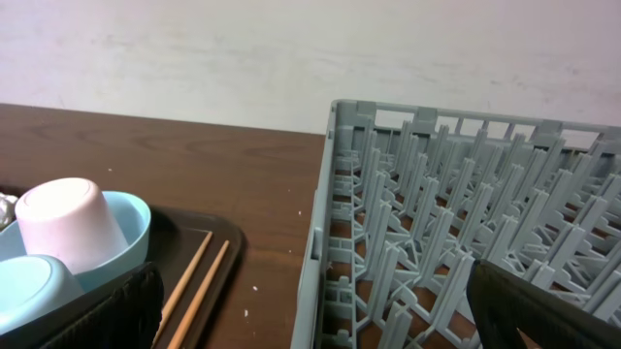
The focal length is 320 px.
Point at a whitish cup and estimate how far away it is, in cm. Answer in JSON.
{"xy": [70, 229], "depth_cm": 24.4}
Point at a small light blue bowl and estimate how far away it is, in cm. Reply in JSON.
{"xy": [130, 209], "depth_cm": 31.0}
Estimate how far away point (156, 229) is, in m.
0.350
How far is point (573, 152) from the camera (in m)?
0.437
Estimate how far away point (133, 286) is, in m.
0.081
